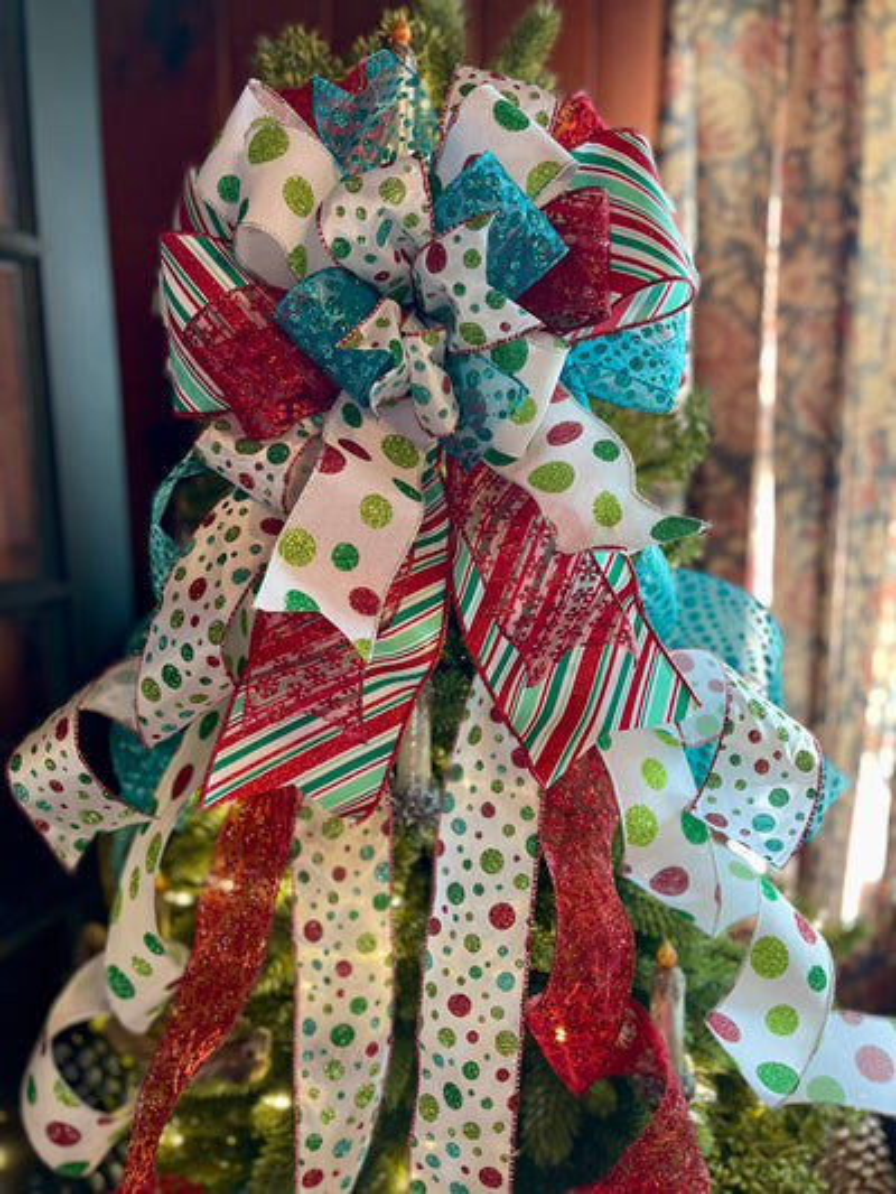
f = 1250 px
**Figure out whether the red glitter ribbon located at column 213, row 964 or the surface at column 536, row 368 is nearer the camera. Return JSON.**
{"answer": "surface at column 536, row 368"}

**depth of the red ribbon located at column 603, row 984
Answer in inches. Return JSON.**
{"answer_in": 29.4}

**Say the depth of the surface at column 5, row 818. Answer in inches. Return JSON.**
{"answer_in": 40.8}

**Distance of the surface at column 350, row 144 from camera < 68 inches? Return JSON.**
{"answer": true}

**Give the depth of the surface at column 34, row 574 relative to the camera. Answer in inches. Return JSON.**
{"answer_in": 40.7}

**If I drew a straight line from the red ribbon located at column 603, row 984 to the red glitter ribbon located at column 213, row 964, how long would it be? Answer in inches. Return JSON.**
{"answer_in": 9.5}

